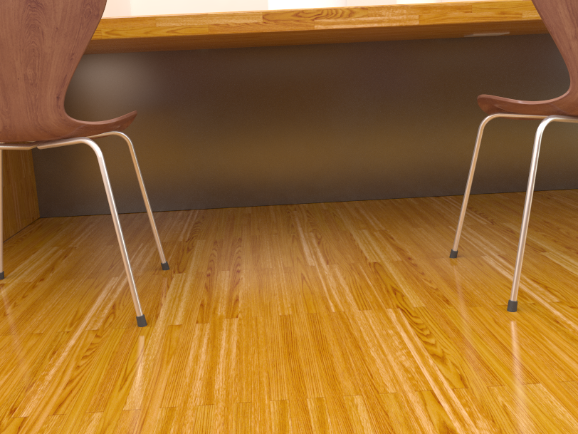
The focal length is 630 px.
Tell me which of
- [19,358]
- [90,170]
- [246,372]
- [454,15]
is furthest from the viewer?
[90,170]

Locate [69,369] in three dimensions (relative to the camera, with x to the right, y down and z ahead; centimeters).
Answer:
(-36, 25, 105)

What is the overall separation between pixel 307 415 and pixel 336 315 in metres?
0.37

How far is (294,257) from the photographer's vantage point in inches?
64.0

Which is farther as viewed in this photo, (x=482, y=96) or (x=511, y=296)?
(x=482, y=96)

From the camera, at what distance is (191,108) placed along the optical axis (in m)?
2.19

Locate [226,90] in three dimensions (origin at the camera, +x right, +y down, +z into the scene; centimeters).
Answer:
(-22, -44, 218)

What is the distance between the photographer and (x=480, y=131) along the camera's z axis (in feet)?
4.81

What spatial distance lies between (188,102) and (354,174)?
640mm

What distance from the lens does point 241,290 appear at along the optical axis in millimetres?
1395

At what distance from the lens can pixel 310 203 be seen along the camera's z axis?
229 cm

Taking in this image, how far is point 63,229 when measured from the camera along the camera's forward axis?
2054 millimetres

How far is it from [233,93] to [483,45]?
0.89m

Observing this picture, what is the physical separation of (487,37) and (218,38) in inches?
42.5

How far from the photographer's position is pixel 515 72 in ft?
7.31

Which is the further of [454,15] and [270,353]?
[454,15]

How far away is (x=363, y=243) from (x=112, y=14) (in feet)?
17.8

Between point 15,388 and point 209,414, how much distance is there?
1.09ft

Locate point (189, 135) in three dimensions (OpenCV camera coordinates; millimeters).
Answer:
(-349, -288, 2206)

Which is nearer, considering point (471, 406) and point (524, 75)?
point (471, 406)

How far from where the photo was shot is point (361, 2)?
7483 millimetres

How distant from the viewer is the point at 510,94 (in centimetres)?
224

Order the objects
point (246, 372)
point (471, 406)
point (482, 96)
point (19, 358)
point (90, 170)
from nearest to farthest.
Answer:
point (471, 406) → point (246, 372) → point (19, 358) → point (482, 96) → point (90, 170)
